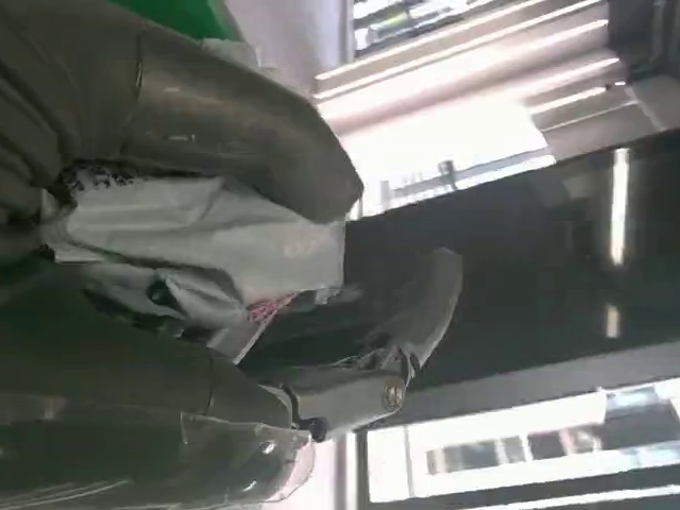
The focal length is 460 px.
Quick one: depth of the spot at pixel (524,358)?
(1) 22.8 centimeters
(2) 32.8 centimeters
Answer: (1) 22.8 centimeters
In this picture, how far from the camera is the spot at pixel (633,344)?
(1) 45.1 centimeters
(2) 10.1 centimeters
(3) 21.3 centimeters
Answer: (3) 21.3 centimeters
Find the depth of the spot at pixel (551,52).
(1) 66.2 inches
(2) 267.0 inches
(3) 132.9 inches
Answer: (3) 132.9 inches
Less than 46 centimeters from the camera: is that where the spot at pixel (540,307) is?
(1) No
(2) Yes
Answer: (2) Yes
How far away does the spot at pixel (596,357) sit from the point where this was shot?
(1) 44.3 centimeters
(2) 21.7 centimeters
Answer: (2) 21.7 centimeters
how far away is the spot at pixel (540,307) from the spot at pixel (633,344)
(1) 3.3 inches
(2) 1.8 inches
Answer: (2) 1.8 inches
